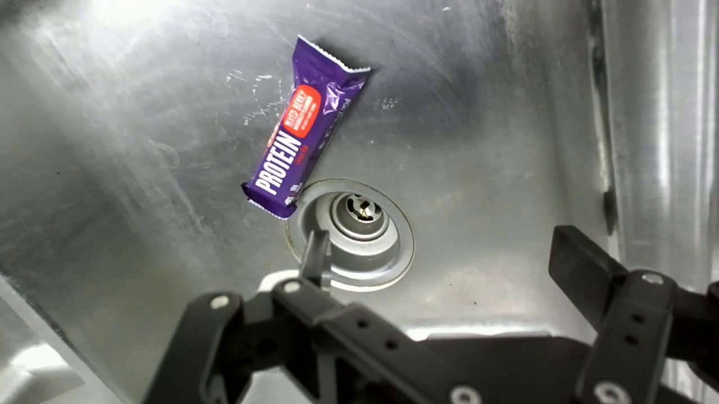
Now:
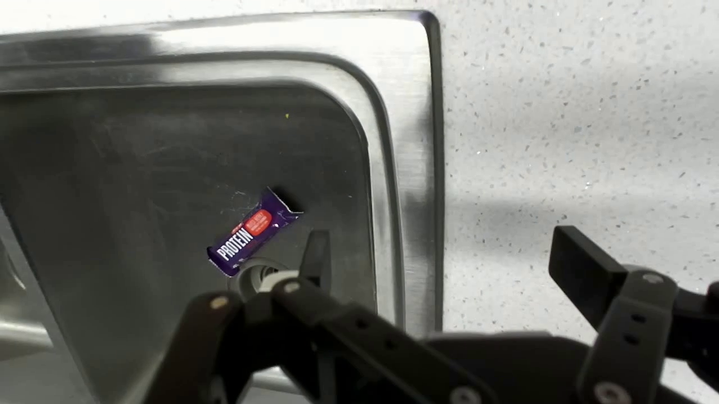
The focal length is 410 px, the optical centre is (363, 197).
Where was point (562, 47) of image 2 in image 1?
out of view
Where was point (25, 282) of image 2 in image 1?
out of view
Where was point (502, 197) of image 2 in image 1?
out of view
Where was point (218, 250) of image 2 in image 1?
[257, 182]
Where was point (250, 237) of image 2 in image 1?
[297, 143]
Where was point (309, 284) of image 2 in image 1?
on the gripper
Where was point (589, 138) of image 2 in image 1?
out of view
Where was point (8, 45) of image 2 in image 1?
out of view
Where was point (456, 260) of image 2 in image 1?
out of view
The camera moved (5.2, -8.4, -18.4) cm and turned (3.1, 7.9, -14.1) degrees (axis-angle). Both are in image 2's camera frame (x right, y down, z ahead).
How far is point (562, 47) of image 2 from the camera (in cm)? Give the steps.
Match in image 1: out of view, so can't triangulate
Depth by eye ≈ 21.9 cm
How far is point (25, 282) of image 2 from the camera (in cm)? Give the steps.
Match in image 1: out of view, so can't triangulate
Depth by eye ≈ 42.4 cm
